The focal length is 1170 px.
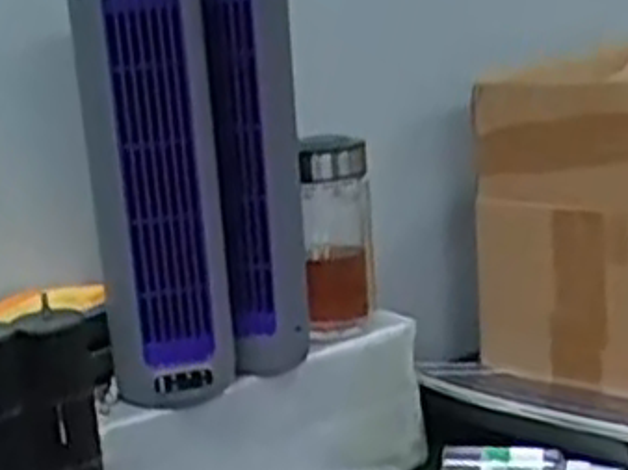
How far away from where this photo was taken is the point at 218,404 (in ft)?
2.68

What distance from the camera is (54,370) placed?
650mm

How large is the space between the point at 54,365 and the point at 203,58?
0.23m

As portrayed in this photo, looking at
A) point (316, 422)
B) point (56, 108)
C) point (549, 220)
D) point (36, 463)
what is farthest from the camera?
point (549, 220)

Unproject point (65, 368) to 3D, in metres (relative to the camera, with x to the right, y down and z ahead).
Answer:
(-0.142, 0.076, 0.656)

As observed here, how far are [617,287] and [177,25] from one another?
529mm

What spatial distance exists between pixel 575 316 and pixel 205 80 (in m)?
0.49

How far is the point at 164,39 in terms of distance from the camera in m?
0.74

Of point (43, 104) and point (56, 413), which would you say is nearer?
point (56, 413)

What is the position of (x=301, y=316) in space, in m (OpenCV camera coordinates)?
(-0.009, 0.059, 0.848)

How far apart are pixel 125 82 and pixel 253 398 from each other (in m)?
0.25

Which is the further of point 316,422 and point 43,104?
point 316,422

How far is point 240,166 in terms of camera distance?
0.79 m

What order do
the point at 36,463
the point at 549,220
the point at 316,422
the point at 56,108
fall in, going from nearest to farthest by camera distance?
1. the point at 36,463
2. the point at 56,108
3. the point at 316,422
4. the point at 549,220

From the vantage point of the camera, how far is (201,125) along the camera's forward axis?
75.6 cm

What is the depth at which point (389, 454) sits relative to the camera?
0.92m

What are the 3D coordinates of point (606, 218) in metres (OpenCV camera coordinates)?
(0.256, -0.014, 1.054)

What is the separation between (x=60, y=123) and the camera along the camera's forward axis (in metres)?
0.77

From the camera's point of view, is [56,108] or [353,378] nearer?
[56,108]

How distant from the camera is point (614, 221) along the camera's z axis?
1049 millimetres

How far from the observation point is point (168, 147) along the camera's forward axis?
75.1 centimetres

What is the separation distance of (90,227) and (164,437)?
0.498ft

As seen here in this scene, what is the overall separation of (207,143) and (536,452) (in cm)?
34.3
